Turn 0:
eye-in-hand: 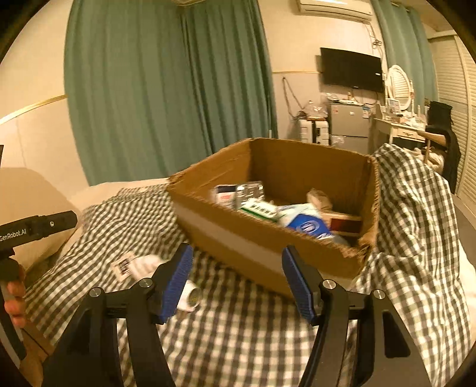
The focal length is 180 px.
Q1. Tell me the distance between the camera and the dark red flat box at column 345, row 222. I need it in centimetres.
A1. 23.1 centimetres

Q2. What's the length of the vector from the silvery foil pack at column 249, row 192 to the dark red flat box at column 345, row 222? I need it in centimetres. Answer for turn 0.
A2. 18.8 centimetres

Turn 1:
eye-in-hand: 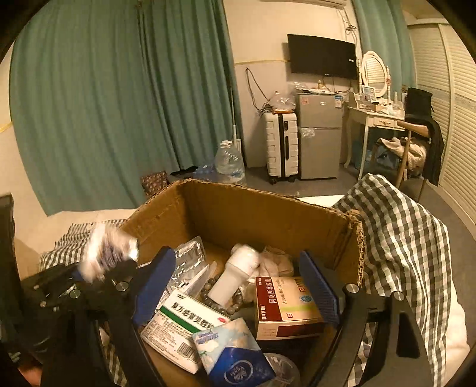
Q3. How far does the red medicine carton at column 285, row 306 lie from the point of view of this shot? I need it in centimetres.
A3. 17.9 centimetres

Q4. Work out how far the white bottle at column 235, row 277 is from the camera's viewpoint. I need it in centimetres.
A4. 26.4 centimetres

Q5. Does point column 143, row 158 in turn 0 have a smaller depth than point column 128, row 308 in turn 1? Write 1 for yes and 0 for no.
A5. 0

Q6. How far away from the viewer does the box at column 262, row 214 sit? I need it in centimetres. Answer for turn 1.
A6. 24.8 centimetres

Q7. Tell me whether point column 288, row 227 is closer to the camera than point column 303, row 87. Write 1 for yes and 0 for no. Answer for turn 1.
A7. 1

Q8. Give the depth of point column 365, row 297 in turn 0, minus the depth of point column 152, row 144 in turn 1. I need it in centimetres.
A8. -171.8 centimetres

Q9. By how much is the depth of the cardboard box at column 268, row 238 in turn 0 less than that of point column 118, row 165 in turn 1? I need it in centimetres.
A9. 103.2 centimetres

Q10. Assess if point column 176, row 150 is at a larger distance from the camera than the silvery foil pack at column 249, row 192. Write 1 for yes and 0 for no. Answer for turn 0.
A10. 1

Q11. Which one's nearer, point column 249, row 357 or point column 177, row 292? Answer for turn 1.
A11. Point column 249, row 357

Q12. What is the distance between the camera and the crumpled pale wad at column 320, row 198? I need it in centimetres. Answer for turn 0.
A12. 34.2 centimetres

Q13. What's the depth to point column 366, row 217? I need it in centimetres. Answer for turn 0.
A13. 18.7 centimetres

